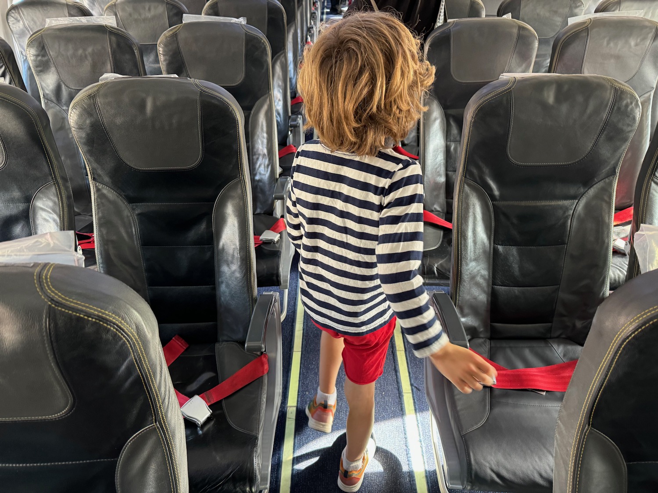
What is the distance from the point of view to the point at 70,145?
2.04m

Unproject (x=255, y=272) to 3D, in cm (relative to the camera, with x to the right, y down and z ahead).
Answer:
(-21, 8, 129)

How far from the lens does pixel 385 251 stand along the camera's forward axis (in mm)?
870

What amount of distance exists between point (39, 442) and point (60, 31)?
175 cm

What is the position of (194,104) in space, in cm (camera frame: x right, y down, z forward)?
(-33, -35, 111)

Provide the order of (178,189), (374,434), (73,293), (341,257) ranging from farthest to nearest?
(374,434), (178,189), (341,257), (73,293)

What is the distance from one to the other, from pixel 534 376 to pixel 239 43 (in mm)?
1562

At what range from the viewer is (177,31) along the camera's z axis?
1.75m

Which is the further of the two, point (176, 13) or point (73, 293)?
point (176, 13)

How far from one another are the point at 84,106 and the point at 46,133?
0.16 meters

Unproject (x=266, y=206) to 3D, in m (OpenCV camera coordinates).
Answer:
(-0.28, -0.18, 2.02)

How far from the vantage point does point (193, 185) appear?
3.96ft

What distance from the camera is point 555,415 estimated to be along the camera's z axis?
1082mm

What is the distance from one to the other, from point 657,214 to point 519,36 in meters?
0.95

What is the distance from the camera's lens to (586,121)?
1.12 metres

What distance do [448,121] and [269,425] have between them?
1424mm

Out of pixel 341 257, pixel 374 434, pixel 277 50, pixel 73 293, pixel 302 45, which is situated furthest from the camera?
pixel 302 45

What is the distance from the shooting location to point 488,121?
1.13 m

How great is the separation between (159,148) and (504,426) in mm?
1081

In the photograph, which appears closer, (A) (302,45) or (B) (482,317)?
(B) (482,317)

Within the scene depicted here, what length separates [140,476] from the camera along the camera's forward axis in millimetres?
615

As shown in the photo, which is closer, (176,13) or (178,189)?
(178,189)

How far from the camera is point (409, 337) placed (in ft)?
2.90
